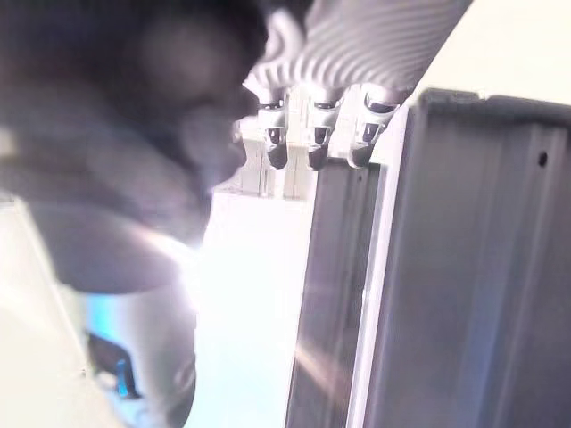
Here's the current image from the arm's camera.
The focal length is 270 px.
Note to self: check how much farther the point at (552, 265) is from the camera than the point at (115, 387). Answer: 0.151 m
Is the point at (472, 97) in front of the point at (70, 179), as seen from the camera? Answer: no
please estimate depth for the point at (502, 309) Answer: 0.250 m
Along the viewing direction, how far away is the point at (116, 299)? Answer: 0.065 m
How far back from the lens is the point at (523, 275)? Answer: 0.236 m
